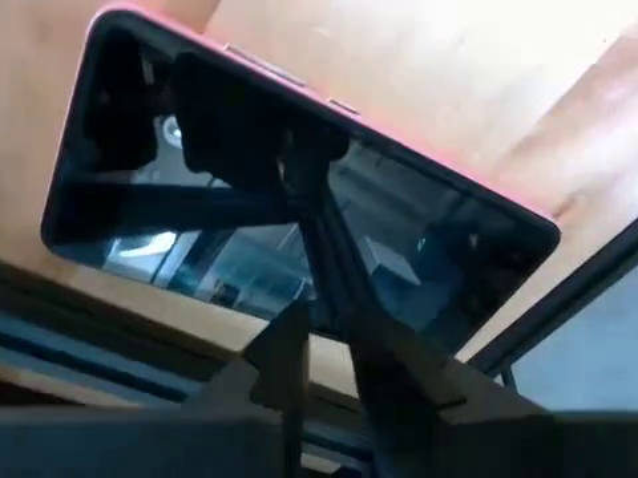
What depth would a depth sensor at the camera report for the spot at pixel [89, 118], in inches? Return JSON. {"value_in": 4.3}
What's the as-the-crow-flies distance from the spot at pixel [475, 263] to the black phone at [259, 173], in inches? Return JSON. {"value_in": 3.5}
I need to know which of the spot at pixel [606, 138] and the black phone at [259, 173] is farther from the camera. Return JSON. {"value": "spot at pixel [606, 138]"}
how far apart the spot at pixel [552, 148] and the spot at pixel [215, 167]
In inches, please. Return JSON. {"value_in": 4.3}
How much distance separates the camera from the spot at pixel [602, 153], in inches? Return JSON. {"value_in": 5.9}
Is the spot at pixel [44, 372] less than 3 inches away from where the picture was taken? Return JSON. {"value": false}
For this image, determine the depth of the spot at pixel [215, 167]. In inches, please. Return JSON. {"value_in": 4.9}
